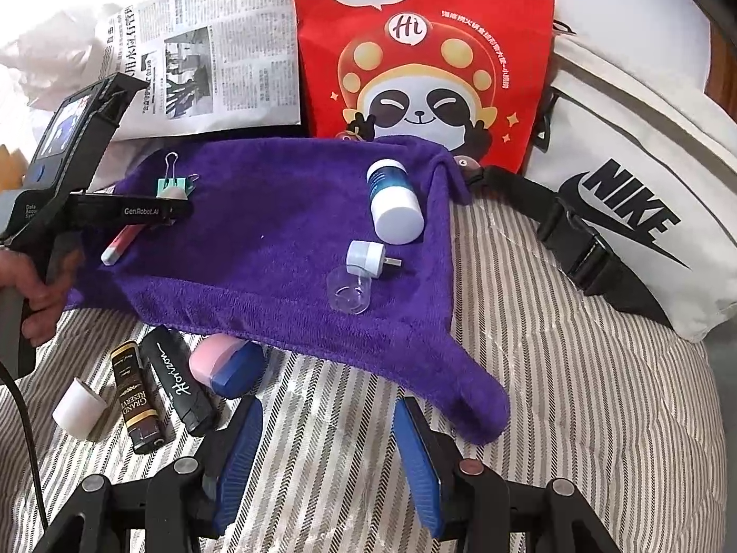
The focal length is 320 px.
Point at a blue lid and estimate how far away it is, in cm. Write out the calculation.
Position in the image: (238, 375)
Edge pixels: (228, 359), (252, 385)
Apparent size = sqrt((252 - 228)^2 + (385 - 359)^2) = 35 px
True size: about 1.9 cm
Depth = focal length * true size / apparent size = 320 * 1.9 / 35 = 17.4 cm
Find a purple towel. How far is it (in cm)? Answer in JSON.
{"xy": [279, 214], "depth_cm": 26.4}
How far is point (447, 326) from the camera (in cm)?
14.8
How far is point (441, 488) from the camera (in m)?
0.07
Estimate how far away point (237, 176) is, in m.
0.31
